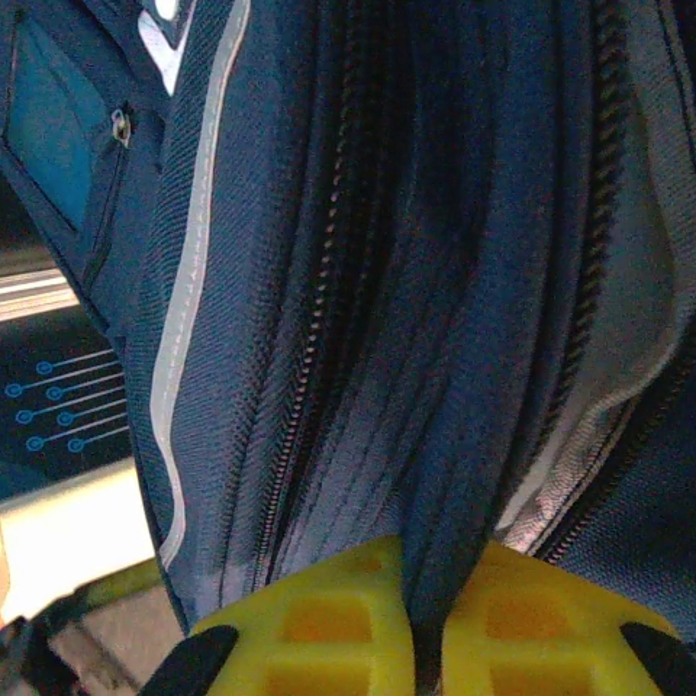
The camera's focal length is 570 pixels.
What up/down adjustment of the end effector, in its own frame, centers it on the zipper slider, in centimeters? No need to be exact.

up by 6

